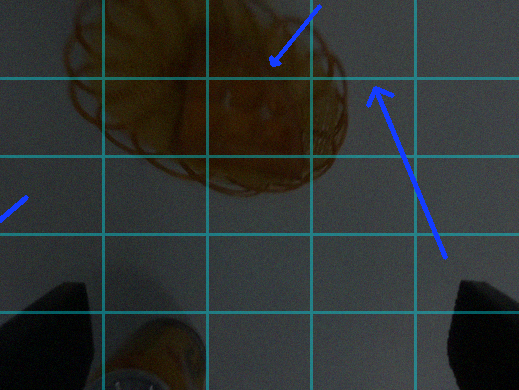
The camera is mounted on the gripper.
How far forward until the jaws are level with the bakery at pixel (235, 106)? ~8.6in.
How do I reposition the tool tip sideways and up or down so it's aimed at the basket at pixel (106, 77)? Left: 4.0in, up: 0.6in.
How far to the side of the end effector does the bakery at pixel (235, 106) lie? Left: 0.5in.
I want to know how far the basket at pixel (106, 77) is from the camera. ~13.5in.
